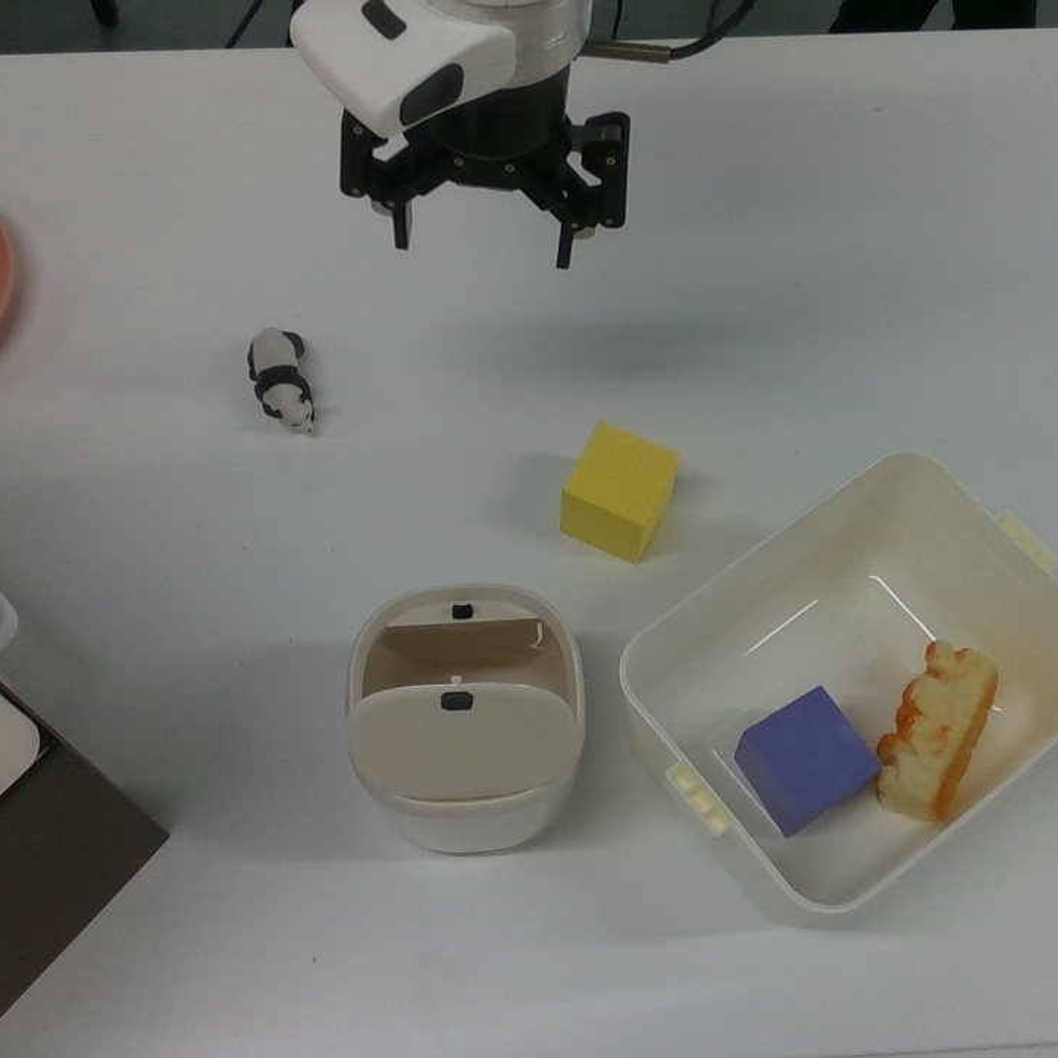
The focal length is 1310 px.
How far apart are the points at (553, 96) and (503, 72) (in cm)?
5.1
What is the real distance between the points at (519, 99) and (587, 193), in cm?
11.6
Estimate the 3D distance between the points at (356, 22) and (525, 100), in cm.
8.5
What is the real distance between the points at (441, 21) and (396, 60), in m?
0.025
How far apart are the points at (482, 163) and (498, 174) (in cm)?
1.1
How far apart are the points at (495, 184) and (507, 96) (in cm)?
9.6
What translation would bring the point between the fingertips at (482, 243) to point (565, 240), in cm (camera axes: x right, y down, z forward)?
4.7, 0.4, -2.5
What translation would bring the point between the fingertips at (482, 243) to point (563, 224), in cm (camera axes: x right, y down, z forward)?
4.6, -0.1, -4.1
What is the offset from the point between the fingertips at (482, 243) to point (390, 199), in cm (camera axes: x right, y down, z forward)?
-4.5, -1.3, -4.9
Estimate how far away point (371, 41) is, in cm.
53.4
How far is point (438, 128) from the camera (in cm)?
61.0
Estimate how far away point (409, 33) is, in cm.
53.2
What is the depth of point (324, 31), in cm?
53.8
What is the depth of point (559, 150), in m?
0.649
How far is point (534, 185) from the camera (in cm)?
66.5
